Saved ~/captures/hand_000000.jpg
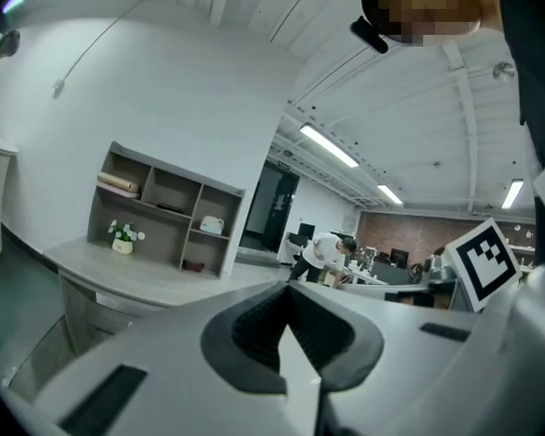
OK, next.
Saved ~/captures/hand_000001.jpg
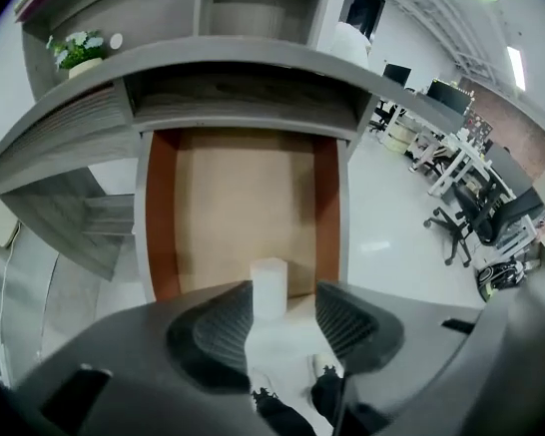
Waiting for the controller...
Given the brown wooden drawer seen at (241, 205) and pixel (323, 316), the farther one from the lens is the brown wooden drawer seen at (241, 205).
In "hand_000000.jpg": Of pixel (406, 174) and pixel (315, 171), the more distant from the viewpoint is pixel (315, 171).
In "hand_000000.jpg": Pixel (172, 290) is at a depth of 2 ft.
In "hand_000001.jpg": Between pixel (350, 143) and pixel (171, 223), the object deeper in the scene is pixel (171, 223).
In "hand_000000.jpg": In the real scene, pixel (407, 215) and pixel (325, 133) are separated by 13 ft, point to point.
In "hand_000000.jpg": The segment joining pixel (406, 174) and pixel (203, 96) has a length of 12 ft.
